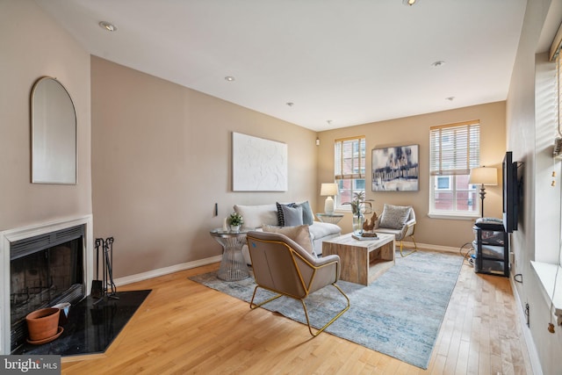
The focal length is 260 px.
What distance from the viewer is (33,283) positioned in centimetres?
214

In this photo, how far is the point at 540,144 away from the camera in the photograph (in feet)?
5.75

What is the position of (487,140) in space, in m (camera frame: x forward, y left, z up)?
(4.61, -3.71, 0.85)

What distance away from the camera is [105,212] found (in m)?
3.07

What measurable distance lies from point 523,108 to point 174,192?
4107 mm

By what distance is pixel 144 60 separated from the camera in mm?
3088

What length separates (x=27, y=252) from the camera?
1985 millimetres

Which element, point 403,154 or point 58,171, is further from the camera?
point 403,154

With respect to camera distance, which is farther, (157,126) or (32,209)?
(157,126)

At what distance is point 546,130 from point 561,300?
3.84ft

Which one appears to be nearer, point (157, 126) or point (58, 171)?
point (58, 171)

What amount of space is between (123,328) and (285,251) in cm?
152

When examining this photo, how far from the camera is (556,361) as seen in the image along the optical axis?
127 cm

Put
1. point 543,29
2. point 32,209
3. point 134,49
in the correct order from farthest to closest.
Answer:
point 134,49 > point 32,209 > point 543,29

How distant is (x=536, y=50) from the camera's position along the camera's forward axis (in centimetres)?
181

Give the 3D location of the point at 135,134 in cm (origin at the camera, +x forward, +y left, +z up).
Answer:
(333, 189, 68)

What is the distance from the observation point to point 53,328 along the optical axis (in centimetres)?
200

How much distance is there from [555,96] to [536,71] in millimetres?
245

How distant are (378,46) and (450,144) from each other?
3.26m

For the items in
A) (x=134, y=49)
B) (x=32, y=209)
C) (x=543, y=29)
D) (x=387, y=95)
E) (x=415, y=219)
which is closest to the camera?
(x=543, y=29)

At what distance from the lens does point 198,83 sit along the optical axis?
379 centimetres

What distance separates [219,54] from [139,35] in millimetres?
806

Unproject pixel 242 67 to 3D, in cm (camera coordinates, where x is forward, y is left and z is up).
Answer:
(326, 48, 153)
